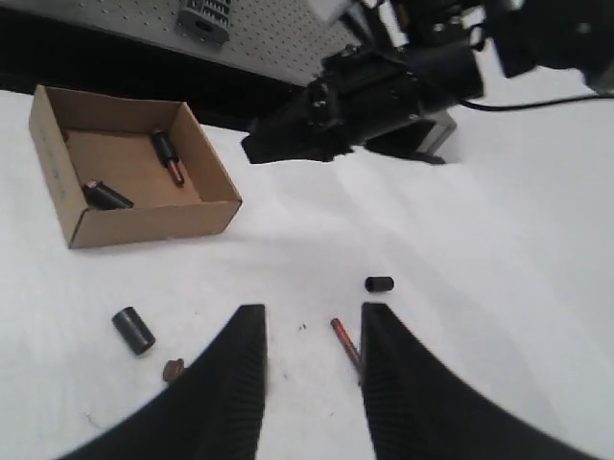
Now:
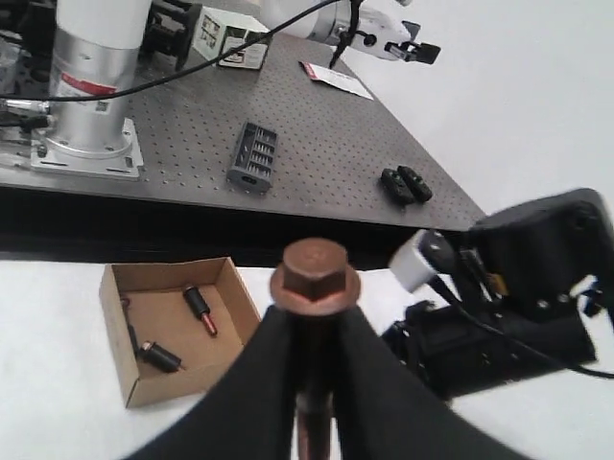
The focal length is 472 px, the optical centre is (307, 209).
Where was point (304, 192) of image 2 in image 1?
[265, 52]
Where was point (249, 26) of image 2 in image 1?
out of view
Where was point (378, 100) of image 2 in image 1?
out of view
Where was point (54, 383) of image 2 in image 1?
out of view
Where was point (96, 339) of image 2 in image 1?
[27, 174]
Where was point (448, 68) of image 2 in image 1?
out of view
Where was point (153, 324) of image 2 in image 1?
[96, 166]
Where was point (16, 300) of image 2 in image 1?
out of view
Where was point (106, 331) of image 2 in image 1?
[39, 166]
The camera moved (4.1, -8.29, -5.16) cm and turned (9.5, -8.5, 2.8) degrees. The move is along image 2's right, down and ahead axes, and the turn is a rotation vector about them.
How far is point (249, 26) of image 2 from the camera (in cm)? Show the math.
In image 1: out of view, so can't triangulate
Depth by eye ~ 106.7 cm
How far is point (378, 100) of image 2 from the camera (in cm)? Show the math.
In image 1: out of view, so can't triangulate
Depth by eye ~ 136.8 cm
